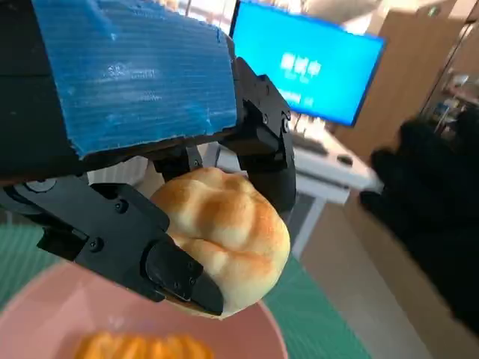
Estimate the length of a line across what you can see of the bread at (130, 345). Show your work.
Physical size ≈ 9.7 cm
Endpoints: (80, 345), (205, 345)
Apparent size = 205 - 80 = 125 px
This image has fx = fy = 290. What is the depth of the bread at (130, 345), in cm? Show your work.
Depth = focal length * physical size / apparent size = 290 * 9.7 / 125 = 22.5 cm
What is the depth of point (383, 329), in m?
1.59
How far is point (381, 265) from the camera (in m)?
2.17
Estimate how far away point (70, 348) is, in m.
0.22
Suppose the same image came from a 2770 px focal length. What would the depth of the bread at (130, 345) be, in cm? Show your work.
Depth = focal length * physical size / apparent size = 2770 * 9.7 / 125 = 215.0 cm
